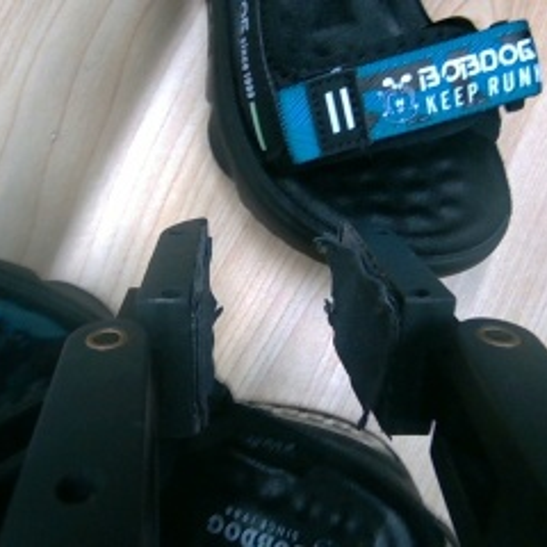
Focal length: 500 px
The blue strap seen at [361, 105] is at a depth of 12.3 centimeters.
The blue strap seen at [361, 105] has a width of 1.8 centimeters.
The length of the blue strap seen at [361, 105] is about 6.5 centimeters.
